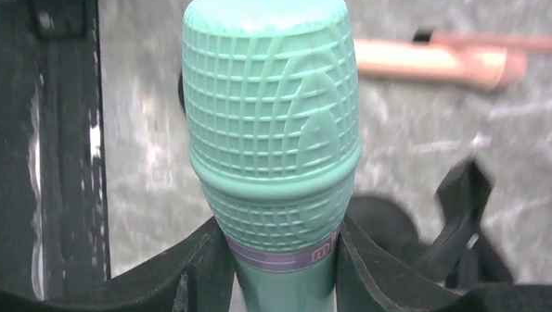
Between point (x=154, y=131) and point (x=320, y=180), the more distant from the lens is point (x=154, y=131).
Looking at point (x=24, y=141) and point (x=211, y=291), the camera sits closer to point (x=211, y=291).
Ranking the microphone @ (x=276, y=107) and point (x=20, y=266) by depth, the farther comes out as point (x=20, y=266).
